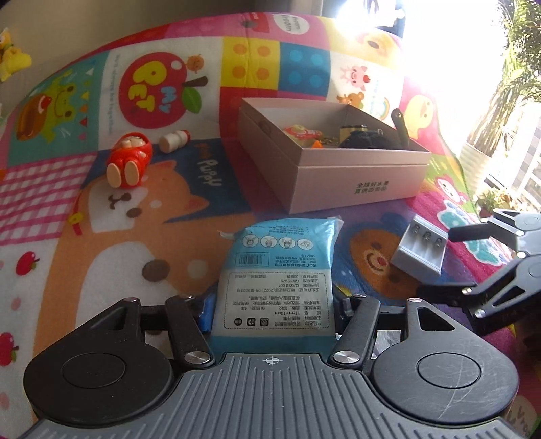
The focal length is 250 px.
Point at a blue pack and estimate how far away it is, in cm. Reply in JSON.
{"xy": [276, 270], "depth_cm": 11.8}
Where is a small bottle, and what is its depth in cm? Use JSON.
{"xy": [174, 140], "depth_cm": 31.6}
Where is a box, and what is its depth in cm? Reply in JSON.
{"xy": [338, 182], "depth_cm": 24.4}
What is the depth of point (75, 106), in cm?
28.2
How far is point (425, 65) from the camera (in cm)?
46.0
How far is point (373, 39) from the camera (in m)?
0.41
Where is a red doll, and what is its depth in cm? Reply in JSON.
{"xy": [127, 159], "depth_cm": 22.3}
